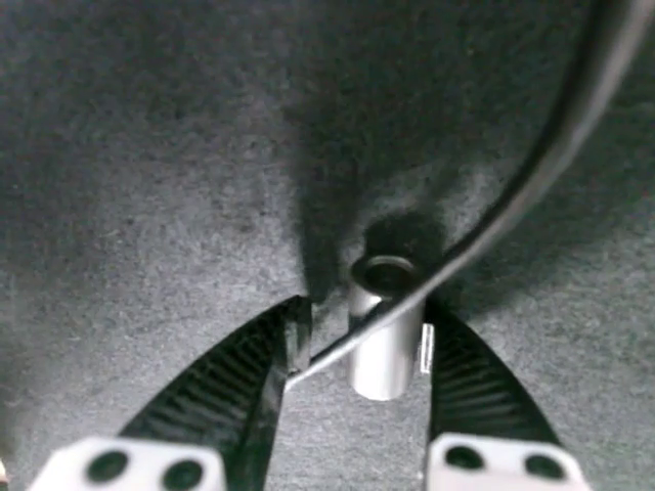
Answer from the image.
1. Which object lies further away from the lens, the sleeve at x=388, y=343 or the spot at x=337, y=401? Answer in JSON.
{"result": "spot at x=337, y=401"}
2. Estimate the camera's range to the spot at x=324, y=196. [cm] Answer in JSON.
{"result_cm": 12.3}
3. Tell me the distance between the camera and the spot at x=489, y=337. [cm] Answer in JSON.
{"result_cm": 14.0}
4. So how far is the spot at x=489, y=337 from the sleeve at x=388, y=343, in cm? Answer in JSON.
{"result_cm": 3.8}
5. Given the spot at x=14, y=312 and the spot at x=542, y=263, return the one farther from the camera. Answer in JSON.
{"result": "spot at x=14, y=312"}
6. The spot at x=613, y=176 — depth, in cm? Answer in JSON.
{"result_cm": 10.7}
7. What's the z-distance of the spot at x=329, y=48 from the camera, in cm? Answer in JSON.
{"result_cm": 10.3}
